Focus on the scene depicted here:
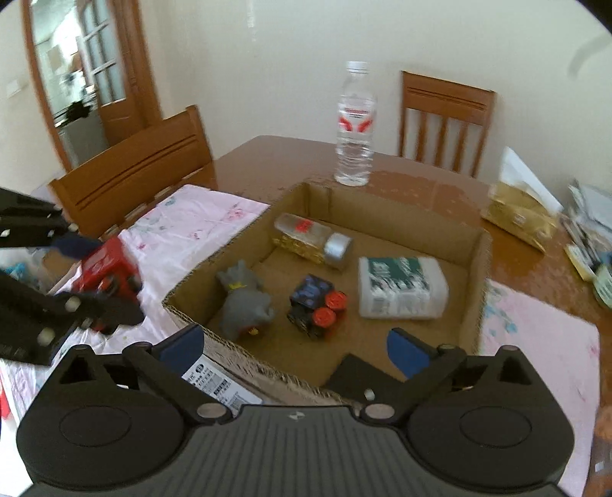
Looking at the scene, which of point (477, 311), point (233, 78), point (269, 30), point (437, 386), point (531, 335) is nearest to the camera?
point (437, 386)

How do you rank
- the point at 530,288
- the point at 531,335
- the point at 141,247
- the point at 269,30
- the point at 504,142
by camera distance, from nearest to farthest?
the point at 531,335, the point at 530,288, the point at 141,247, the point at 504,142, the point at 269,30

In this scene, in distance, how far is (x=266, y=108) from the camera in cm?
138.6

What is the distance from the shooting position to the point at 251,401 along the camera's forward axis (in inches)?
9.11

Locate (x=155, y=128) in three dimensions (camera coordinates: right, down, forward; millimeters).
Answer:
(-317, -302, 535)

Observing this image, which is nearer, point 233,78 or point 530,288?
point 530,288

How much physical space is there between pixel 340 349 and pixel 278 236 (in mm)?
156

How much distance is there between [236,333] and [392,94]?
1.195 metres

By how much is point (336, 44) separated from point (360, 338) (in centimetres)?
125.6

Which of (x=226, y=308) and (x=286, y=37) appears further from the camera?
(x=286, y=37)

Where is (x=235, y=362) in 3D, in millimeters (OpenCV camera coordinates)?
(-49, 81, 216)

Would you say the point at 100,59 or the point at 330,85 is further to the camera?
the point at 100,59

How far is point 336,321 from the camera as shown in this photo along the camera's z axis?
0.267 m

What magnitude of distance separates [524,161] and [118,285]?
1.365m

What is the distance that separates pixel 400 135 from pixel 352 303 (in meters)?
1.016

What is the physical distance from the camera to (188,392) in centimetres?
6.2

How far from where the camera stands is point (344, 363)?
0.240 meters

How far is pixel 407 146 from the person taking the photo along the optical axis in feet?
3.564

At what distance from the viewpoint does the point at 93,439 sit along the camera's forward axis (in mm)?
37

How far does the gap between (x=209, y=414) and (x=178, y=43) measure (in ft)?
6.590

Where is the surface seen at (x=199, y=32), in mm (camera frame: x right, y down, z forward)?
(-566, -1340, 1182)

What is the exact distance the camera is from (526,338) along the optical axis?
0.247 meters

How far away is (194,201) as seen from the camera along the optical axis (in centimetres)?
49.0
